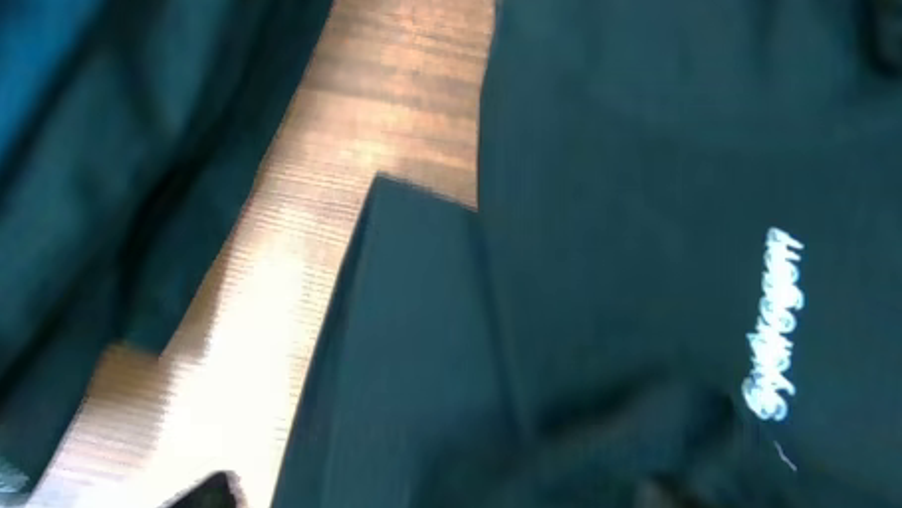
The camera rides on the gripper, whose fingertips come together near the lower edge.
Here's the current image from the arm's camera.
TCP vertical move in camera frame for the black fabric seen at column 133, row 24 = Up.
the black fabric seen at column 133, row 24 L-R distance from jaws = Left: 74 mm.
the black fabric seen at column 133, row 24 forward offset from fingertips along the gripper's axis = 92 mm.
